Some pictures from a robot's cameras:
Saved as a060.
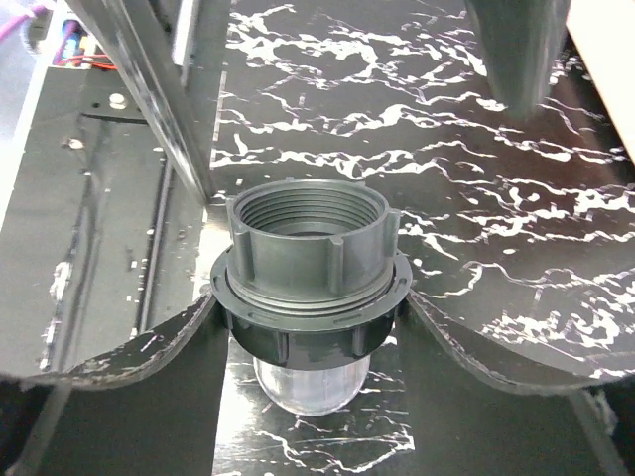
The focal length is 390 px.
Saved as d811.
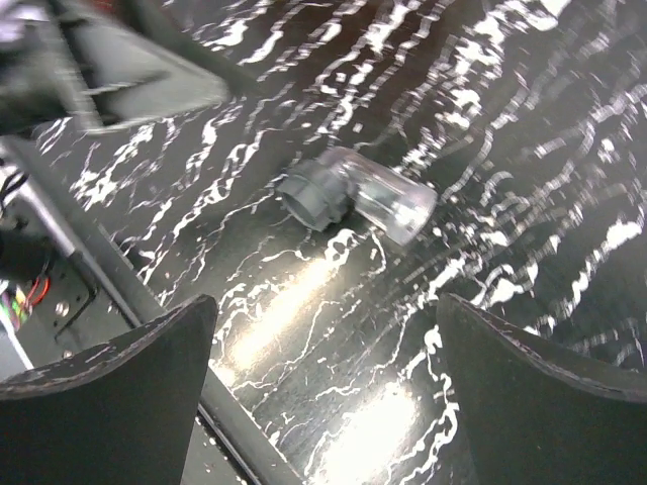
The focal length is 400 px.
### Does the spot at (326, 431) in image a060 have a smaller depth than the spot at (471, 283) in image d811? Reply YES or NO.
YES

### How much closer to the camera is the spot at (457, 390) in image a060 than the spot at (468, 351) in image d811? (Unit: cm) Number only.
2.6

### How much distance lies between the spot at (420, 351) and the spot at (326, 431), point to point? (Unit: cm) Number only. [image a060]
23.1

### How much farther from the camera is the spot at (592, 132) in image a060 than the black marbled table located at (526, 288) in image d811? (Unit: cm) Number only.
8.2

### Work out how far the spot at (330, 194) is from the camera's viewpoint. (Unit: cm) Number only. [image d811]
35.8

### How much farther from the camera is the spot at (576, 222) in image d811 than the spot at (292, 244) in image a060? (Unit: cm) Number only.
24.6

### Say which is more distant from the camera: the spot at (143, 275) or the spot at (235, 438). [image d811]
spot at (143, 275)

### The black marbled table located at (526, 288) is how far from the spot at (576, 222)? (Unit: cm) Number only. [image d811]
7.5

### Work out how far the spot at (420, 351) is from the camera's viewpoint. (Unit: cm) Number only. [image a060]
11.0

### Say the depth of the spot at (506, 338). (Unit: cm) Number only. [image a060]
34.9

